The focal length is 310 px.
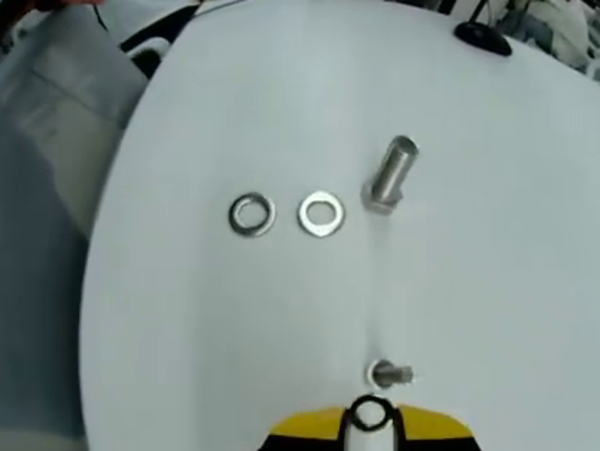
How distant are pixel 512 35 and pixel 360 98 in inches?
77.84

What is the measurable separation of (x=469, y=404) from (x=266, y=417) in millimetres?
145

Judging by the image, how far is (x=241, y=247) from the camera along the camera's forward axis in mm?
218

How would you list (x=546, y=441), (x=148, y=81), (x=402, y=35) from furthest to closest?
1. (x=402, y=35)
2. (x=148, y=81)
3. (x=546, y=441)

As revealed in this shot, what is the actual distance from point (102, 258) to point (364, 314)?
0.705 ft

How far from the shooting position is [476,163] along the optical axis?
259 millimetres

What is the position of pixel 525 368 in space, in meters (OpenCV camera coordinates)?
(0.178, 0.110, 0.174)

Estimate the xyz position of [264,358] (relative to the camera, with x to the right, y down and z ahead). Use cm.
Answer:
(-2.6, 8.4, 18.5)

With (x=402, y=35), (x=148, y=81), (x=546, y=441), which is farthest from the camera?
(x=402, y=35)

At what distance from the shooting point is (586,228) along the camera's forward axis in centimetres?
23.5

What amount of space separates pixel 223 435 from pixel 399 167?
0.689ft

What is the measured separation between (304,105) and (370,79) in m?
0.087

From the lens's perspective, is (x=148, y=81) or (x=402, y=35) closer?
(x=148, y=81)

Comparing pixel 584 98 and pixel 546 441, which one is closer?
pixel 546 441

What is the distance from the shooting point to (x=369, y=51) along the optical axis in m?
0.333

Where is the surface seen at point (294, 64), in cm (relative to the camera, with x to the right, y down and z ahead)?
(-1.5, -18.4, 31.4)

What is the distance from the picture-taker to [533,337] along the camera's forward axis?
0.185m

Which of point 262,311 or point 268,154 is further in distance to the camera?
point 268,154

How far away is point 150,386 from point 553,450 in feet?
1.098

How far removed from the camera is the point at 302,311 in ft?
0.650

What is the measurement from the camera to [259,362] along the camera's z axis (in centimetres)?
18.4

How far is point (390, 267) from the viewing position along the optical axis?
21.2 centimetres

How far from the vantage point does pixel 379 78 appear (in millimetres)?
307
